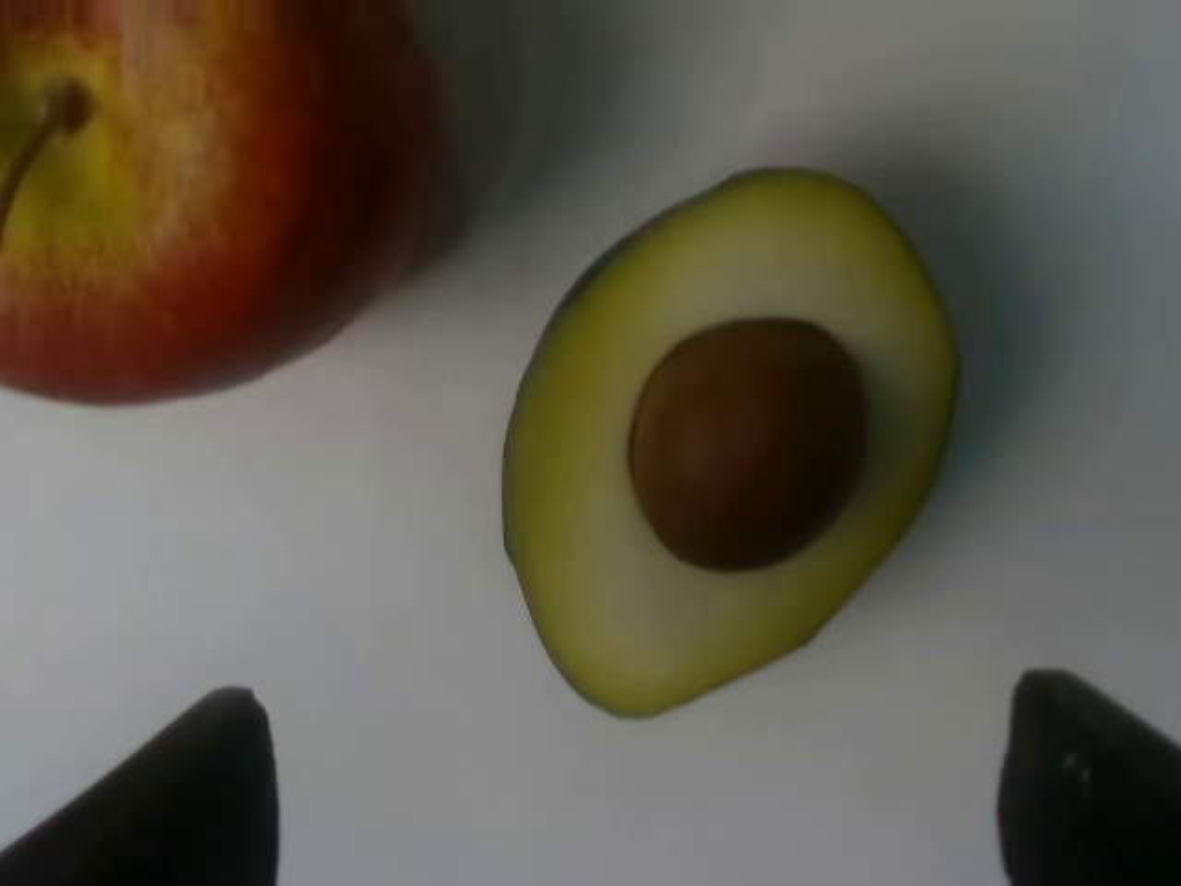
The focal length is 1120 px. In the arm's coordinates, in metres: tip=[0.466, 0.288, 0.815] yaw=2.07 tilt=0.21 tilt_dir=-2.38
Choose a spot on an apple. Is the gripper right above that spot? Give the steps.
Apple: pixel (194, 183)
Going straight down, the gripper lands at: (639, 577)
Offset right in the image ≈ -0.053 m
Offset up in the image ≈ 0.059 m
Image right, in the arm's axes = (cos(yaw), sin(yaw)) = (cos(2.07), sin(2.07)) = (-0.479, 0.878)
Image up, in the arm's axes = (-sin(yaw), cos(yaw)) = (-0.878, -0.479)
Move = offset right · image right + offset up · image up = -0.053 · (-0.479, 0.878) + 0.059 · (-0.878, -0.479) = (-0.026, -0.075) m
New position = tip + move = (0.466, 0.288) + (-0.026, -0.075) = (0.440, 0.213) m
Length of the move = √((-0.026)² + (-0.075)²) = 0.079 m
Lined up (within 0.02 m)? 0.079 ≥ 0.02, so no
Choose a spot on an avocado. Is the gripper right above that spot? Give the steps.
Avocado: pixel (739, 434)
Going straight down, the gripper lands at: (639, 577)
Offset right in the image ≈ 0.014 m
Offset up in the image ≈ 0.025 m
Image right, in the arm's axes = (cos(yaw), sin(yaw)) = (cos(2.07), sin(2.07)) = (-0.479, 0.878)
Image up, in the arm's axes = (-sin(yaw), cos(yaw)) = (-0.878, -0.479)
Move = offset right · image right + offset up · image up = 0.014 · (-0.479, 0.878) + 0.025 · (-0.878, -0.479) = (-0.029, 0.000) m
New position = tip + move = (0.466, 0.288) + (-0.029, 0.000) = (0.437, 0.288) m
Length of the move = √((-0.029)² + 0.000²) = 0.029 m
Lined up (within 0.02 m)? 0.029 ≥ 0.02, so no
